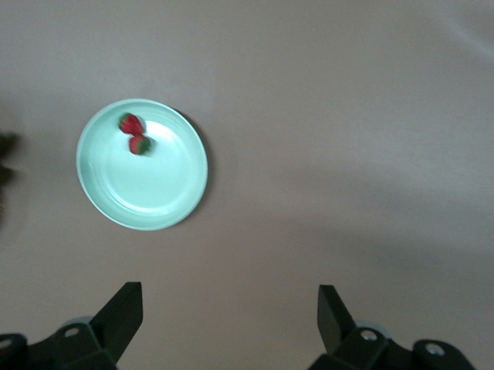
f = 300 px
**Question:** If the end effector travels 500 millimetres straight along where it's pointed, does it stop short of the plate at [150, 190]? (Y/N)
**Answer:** N

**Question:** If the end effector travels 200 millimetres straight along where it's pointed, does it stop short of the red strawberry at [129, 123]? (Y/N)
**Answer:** Y

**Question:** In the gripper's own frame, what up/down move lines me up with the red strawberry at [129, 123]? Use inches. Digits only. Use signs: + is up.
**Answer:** 5.2

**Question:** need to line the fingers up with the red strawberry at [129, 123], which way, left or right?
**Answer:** left

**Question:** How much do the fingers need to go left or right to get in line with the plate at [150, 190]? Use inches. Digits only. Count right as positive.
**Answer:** -5.8

